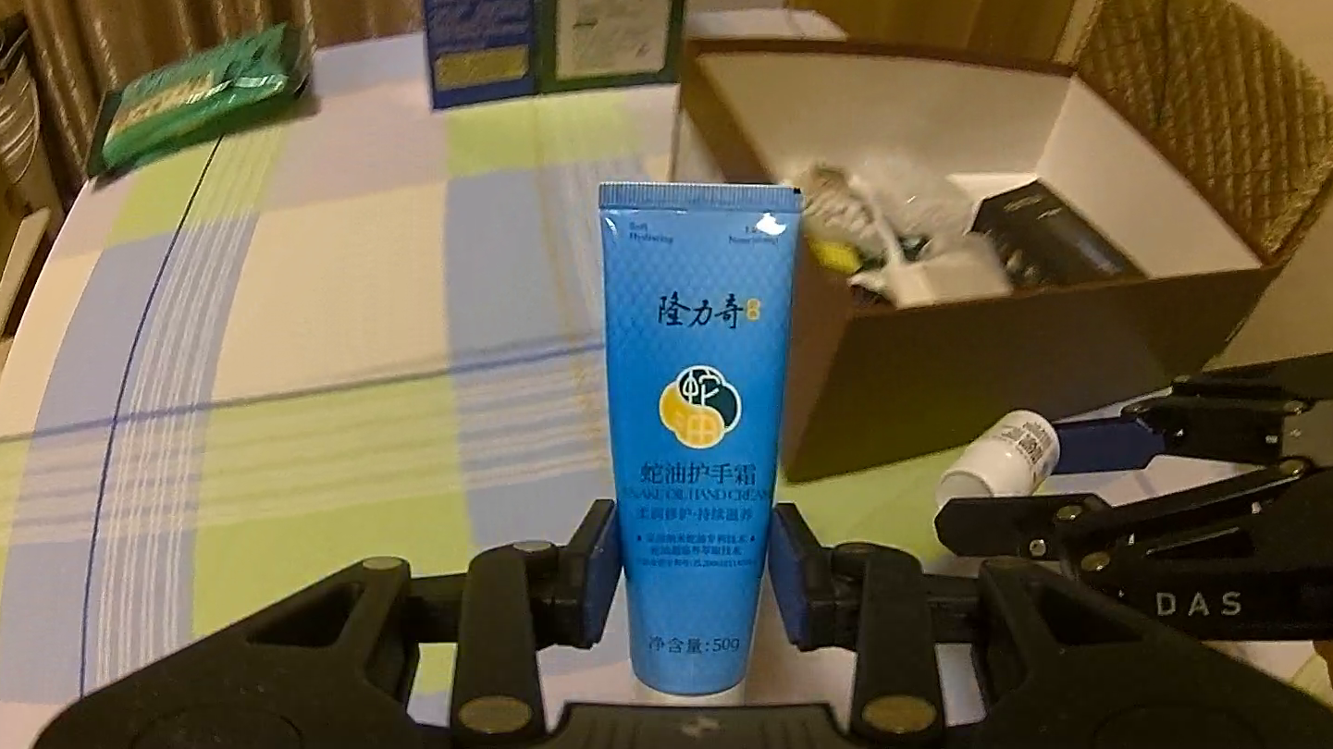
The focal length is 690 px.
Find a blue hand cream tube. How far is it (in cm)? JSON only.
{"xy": [700, 408], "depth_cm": 12.8}
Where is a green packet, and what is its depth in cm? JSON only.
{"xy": [196, 98], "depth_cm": 43.6}
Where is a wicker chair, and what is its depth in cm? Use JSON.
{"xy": [1204, 84], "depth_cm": 63.8}
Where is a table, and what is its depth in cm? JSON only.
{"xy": [335, 278], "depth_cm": 38.5}
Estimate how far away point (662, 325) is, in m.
0.123
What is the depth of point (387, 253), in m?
0.405
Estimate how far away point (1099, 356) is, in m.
0.325
